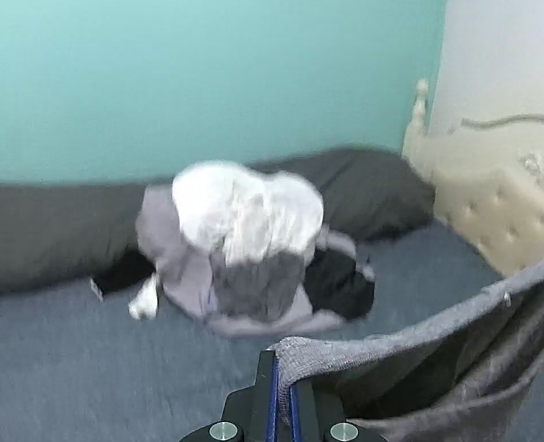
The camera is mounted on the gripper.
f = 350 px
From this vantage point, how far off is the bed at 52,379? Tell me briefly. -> Roughly 21.5 inches.
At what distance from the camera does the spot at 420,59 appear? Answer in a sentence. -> Its depth is about 50.3 inches.
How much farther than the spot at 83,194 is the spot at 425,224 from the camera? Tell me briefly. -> 13.2 inches farther.
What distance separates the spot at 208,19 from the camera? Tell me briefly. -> Estimated at 37.9 inches.
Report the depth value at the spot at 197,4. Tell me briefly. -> Maybe 36.6 inches.
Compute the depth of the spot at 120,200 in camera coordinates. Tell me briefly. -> Close to 35.6 inches.
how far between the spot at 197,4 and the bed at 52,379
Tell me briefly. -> 42.1 inches
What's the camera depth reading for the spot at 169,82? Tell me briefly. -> 39.7 inches.
